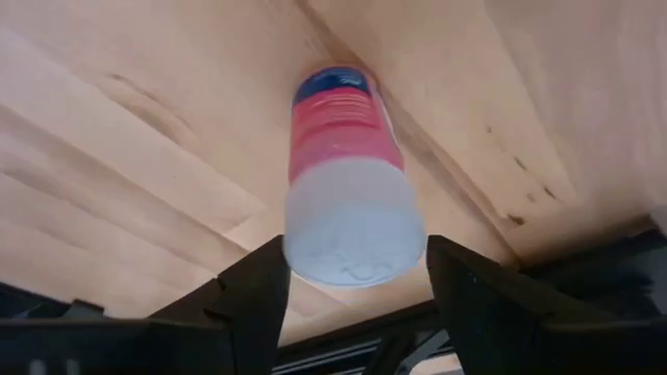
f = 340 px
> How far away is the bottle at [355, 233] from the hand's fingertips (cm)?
2.6
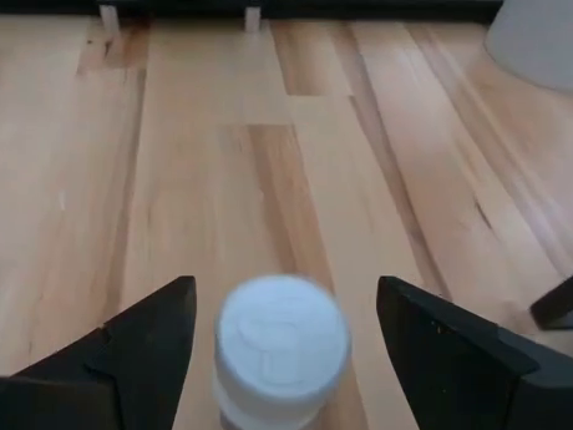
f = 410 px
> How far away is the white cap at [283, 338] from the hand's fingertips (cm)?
1.6
